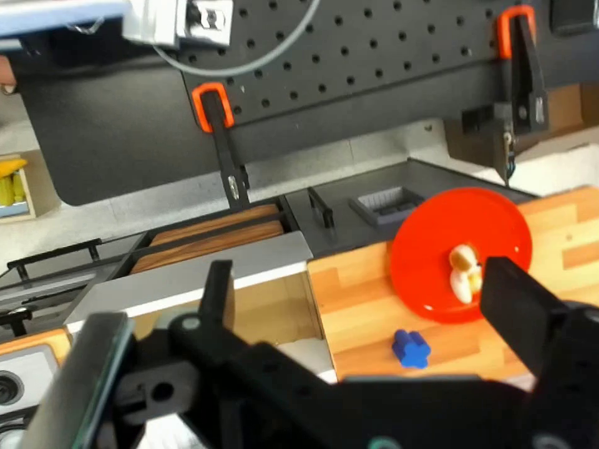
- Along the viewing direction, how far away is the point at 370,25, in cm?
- 37.9 centimetres
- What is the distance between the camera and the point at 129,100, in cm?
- 38.7 centimetres
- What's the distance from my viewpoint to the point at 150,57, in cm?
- 38.0 centimetres
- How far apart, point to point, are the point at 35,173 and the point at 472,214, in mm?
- 904 millimetres
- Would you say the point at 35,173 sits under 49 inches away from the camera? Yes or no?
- yes
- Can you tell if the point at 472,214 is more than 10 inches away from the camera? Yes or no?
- yes
